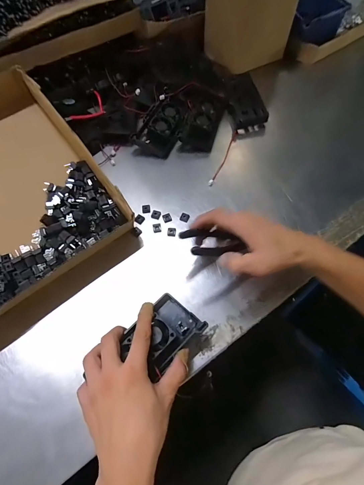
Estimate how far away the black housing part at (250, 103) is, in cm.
54.4
